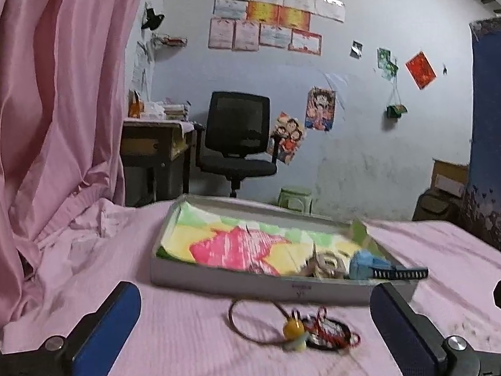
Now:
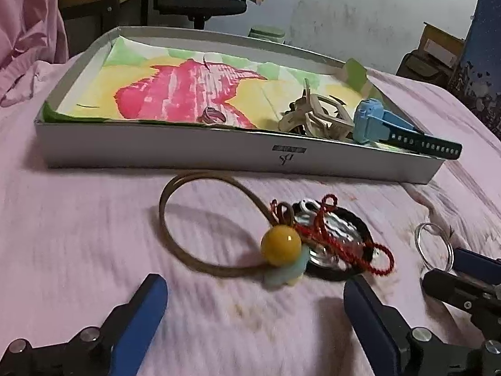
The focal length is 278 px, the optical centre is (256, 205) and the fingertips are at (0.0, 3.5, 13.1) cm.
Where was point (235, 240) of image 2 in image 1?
[269, 331]
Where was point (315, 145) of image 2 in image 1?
[317, 284]
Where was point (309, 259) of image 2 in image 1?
[308, 337]
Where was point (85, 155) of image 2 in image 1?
[181, 282]
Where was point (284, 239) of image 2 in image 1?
[294, 326]
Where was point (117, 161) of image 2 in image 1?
[200, 288]
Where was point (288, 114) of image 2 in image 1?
[304, 267]
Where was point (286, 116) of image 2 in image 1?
[303, 268]
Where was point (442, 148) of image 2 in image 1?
[412, 275]
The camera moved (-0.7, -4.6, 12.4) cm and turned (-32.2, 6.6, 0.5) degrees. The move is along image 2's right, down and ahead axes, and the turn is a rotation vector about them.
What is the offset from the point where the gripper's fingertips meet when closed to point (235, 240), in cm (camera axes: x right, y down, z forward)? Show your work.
Match in image 1: (269, 331)
Lens distortion: too large to triangulate
Depth by eye ~ 13.7 cm
Right of the camera = (x - centre x) * depth / focal length = (235 - 256) * 13.7 / 278 = -1.0 cm
Down from the camera = (y - centre y) * depth / focal length = (240 - 205) * 13.7 / 278 = 1.7 cm
From the fingertips = (right, down, depth) - fingertips = (-1.0, 1.7, 13.7) - (0.0, 3.5, 13.1) = (-1.0, -1.8, 0.6) cm
Is that point where the fingertips would close? maybe
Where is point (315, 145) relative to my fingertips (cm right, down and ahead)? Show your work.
Match in image 1: (317, 284)
Lens distortion: too large to triangulate
Depth by eye ~ 17.9 cm
Right of the camera ~ 3.9 cm
Down from the camera ~ -4.0 cm
From the fingertips = (right, down, depth) - fingertips = (3.9, -4.0, 17.9) - (0.0, 3.5, 13.1) = (3.9, -7.5, 4.8) cm
Is that point where the fingertips would close? no
